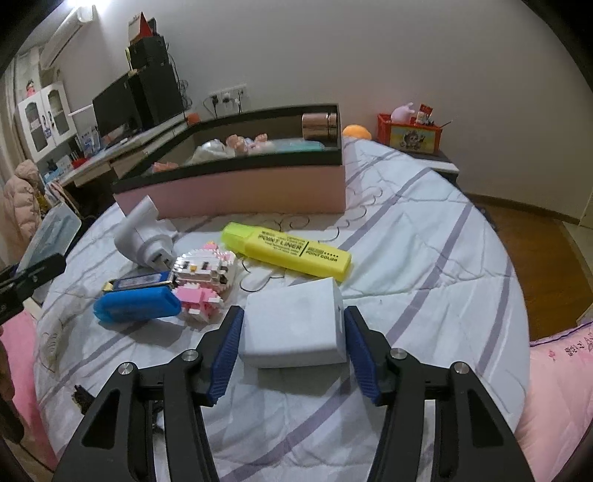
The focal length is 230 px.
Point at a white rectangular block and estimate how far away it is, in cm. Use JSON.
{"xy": [297, 326], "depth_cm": 10.1}
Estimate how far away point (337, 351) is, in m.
0.09
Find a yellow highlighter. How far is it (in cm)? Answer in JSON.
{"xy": [289, 248], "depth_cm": 15.4}
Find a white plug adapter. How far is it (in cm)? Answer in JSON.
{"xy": [145, 237], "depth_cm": 16.1}
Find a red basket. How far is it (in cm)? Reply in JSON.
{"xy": [411, 134], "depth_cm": 90.5}
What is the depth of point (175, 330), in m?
0.13
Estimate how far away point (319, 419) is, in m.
0.09
